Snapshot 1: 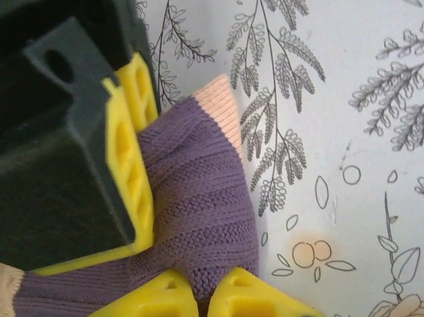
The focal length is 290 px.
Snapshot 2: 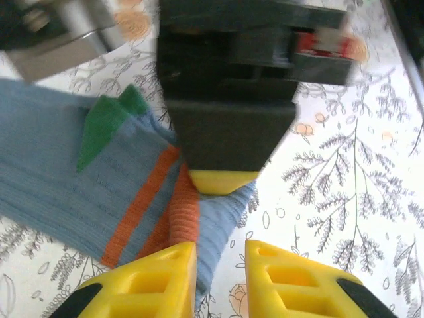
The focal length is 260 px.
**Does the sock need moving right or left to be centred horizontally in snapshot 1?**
Right

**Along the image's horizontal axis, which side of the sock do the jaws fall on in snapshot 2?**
Right

